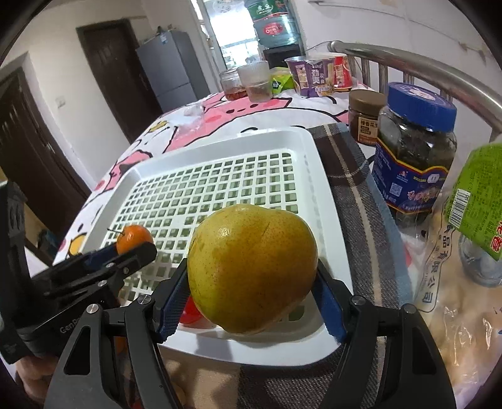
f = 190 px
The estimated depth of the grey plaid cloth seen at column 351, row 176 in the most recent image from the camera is 19.4 centimeters.
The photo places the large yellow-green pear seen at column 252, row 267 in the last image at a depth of 7.5 centimeters.
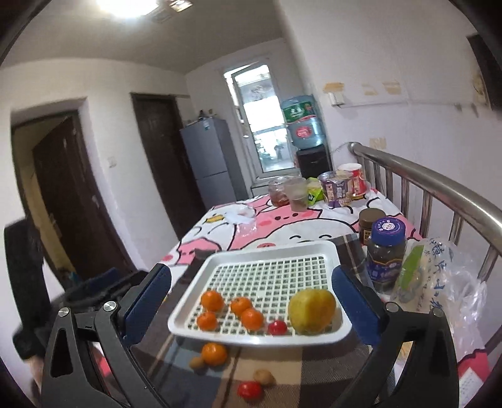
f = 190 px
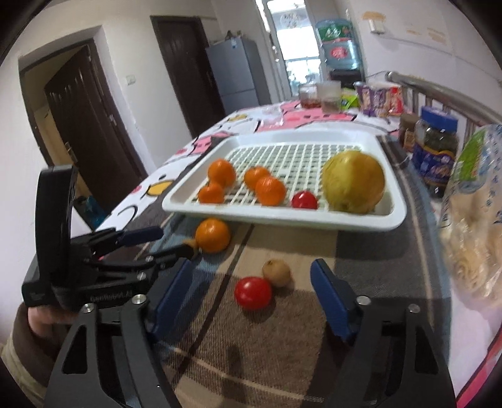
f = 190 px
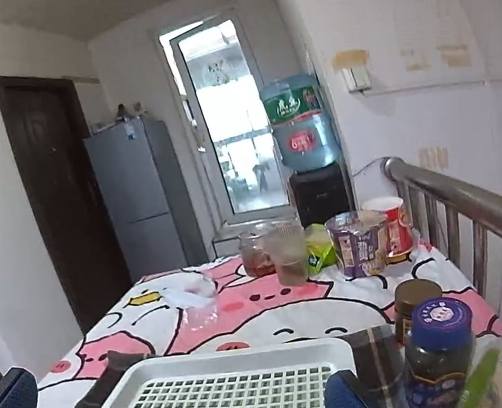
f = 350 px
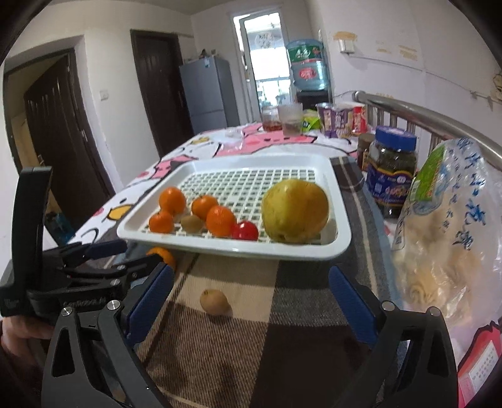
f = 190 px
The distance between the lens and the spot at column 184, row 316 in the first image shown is 11.2 centimeters.
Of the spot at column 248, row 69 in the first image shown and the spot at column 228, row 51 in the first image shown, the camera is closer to the spot at column 248, row 69 in the first image shown.
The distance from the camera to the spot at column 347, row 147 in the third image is 31.0 centimeters.
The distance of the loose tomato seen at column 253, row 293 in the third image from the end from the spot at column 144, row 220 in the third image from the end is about 25.4 centimeters.
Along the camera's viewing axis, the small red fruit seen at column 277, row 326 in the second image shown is 24.6 centimeters out.
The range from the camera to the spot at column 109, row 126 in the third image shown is 132.3 centimeters.
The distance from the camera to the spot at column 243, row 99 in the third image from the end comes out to 214.6 centimeters.
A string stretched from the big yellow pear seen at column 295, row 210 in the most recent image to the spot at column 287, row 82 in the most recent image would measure 301.2 centimeters.
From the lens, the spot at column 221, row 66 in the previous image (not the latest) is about 298.0 centimeters away.
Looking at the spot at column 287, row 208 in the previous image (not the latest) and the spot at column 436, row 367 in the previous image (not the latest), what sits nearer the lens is the spot at column 436, row 367 in the previous image (not the latest).
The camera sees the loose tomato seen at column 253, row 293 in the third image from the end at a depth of 14.2 centimeters.
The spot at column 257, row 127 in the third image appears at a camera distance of 54.5 centimeters.
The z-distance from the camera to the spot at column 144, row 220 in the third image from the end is 30.6 centimeters.
